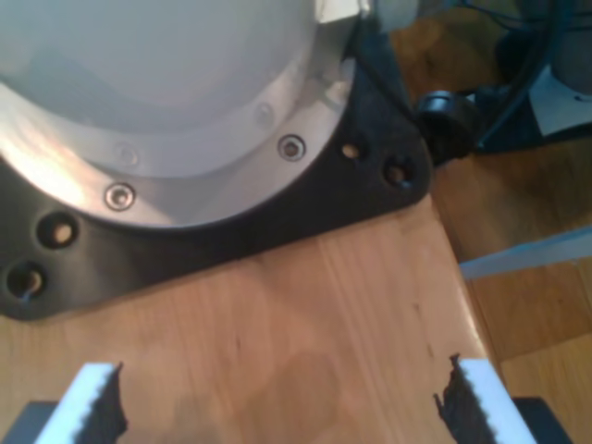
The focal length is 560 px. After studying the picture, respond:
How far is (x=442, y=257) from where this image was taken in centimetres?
19.3

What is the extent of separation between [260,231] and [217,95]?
9.1cm

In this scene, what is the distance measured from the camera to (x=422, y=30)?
1.134m

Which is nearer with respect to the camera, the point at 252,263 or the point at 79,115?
the point at 79,115

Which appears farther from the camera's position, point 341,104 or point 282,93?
point 341,104

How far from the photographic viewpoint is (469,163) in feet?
3.558

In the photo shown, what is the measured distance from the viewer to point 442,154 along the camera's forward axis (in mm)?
199

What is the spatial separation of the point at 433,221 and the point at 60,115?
131 millimetres

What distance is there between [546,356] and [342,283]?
0.958m

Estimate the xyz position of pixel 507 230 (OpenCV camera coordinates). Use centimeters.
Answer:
(39.8, 0.8, 107.3)

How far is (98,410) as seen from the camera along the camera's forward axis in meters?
0.113

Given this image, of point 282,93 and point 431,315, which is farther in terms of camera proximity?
point 431,315

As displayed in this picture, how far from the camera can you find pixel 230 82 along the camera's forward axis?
95 mm

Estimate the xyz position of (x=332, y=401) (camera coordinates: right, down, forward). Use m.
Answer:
(0.011, 0.057, 0.183)

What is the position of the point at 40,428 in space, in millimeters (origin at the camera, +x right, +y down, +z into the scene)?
(-48, 38, 107)

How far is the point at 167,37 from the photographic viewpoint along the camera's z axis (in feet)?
0.243

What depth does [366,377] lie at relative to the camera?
18.6cm

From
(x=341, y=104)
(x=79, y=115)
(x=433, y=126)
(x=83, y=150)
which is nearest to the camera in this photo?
(x=79, y=115)

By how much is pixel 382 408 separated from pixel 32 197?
0.427 feet

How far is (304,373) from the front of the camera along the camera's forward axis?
18.4 centimetres

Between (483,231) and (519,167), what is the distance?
0.146m

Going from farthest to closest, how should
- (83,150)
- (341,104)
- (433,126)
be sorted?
1. (433,126)
2. (341,104)
3. (83,150)

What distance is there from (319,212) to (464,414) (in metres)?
0.089
